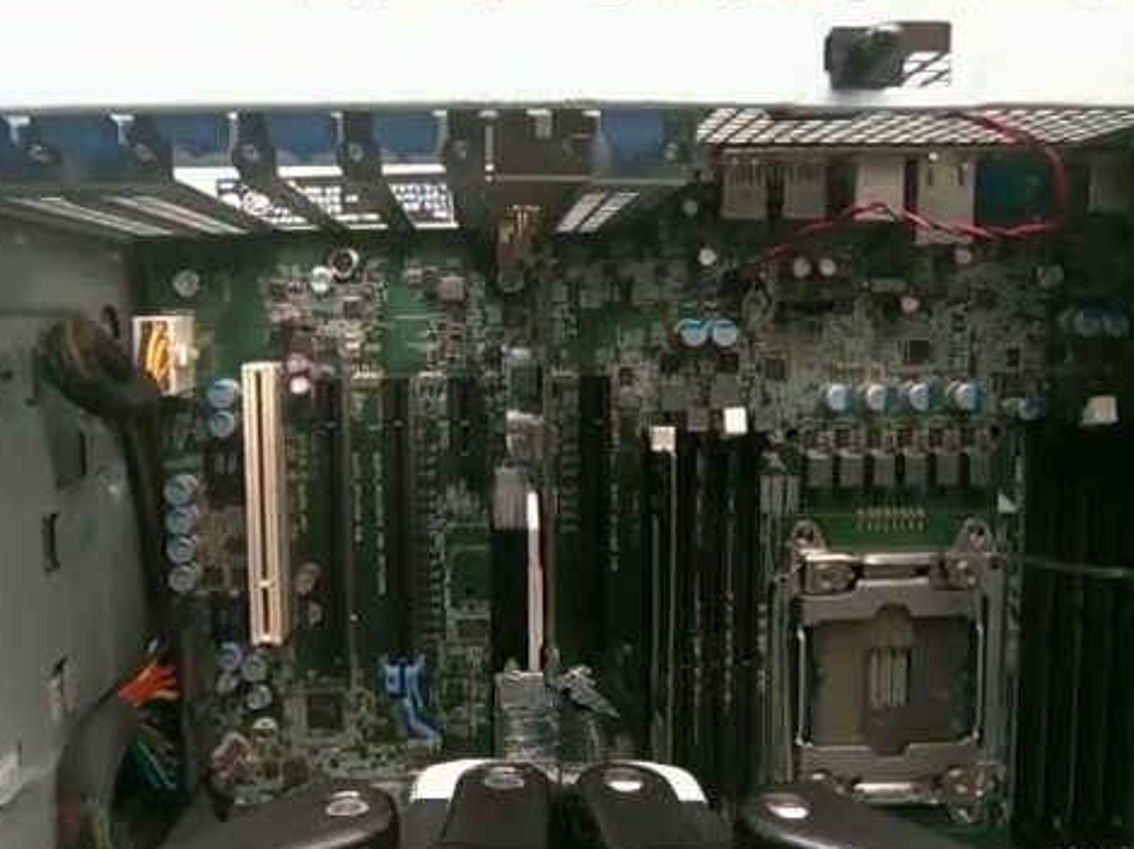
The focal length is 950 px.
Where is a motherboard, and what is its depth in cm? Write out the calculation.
Pixel: (693, 452)
Edge pixels: (170, 533), (1026, 492)
Apparent span = √((1026 − 170)² + (533 − 492)²) = 857 px
Physical span ≈ 27.1 cm
Depth = focal length × physical span ÷ apparent span = 950 × 27.1 ÷ 857 = 30.0 cm
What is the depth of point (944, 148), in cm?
26.0
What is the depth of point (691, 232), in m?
0.29
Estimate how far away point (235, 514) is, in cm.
29.9
